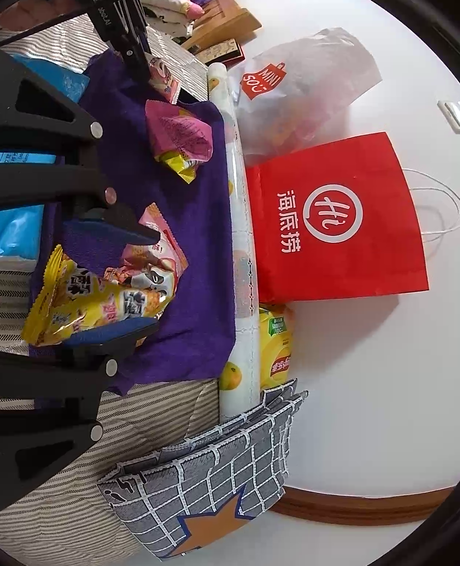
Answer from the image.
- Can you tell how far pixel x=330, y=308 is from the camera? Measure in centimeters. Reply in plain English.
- The camera's distance to pixel x=330, y=308 comes out to 37.0 centimetres.
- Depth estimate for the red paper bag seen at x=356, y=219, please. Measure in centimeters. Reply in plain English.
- The depth at the red paper bag seen at x=356, y=219 is 24.7 centimetres.
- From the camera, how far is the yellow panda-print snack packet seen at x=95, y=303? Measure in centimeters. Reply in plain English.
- The camera is separated from the yellow panda-print snack packet seen at x=95, y=303 by 10.5 centimetres.
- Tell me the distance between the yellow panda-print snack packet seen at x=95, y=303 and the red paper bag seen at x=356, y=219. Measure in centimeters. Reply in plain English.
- The yellow panda-print snack packet seen at x=95, y=303 and the red paper bag seen at x=356, y=219 sit about 28.7 centimetres from each other.
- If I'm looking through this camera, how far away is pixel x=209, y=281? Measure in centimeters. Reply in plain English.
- From the lens, pixel x=209, y=281 is about 26.8 centimetres away.
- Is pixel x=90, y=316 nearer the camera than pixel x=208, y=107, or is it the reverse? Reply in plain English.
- In the comparison between pixel x=90, y=316 and pixel x=208, y=107, the closer to the camera is pixel x=90, y=316.
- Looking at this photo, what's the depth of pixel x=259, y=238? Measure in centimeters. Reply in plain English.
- The depth of pixel x=259, y=238 is 32.5 centimetres.
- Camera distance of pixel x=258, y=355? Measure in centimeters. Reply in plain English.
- Pixel x=258, y=355 is at a depth of 29.3 centimetres.
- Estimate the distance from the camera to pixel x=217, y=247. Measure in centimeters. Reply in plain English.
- The estimated depth of pixel x=217, y=247 from the camera is 27.1 centimetres.
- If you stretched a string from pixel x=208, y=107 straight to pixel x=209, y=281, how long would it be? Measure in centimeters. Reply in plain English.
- From pixel x=208, y=107 to pixel x=209, y=281 it is 25.2 centimetres.
